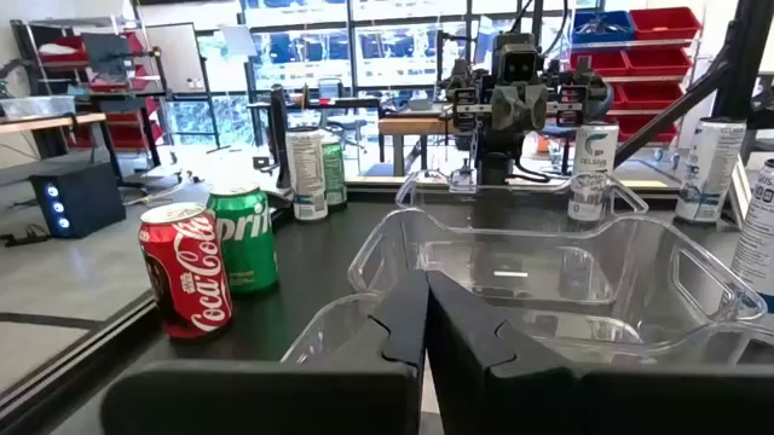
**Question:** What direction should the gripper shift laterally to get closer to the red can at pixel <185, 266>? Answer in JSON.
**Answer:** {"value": "left"}

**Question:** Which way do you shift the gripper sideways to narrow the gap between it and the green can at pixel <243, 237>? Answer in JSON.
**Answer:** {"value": "left"}

